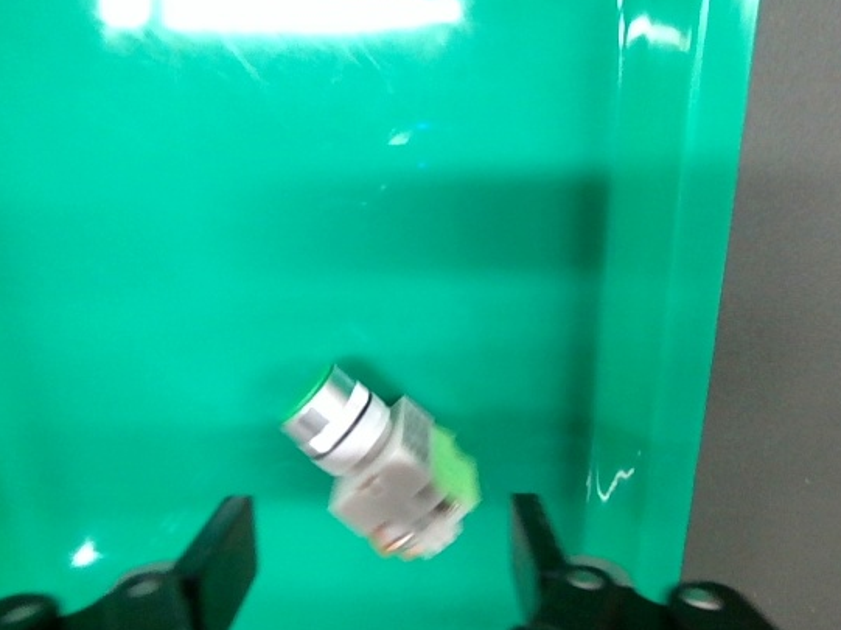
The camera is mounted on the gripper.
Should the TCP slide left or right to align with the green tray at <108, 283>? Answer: left
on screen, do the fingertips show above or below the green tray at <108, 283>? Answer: below
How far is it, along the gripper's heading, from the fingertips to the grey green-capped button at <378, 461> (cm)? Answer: 1.7 centimetres
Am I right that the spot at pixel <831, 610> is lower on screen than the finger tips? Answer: yes
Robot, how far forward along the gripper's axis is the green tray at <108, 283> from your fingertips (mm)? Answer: 38 millimetres
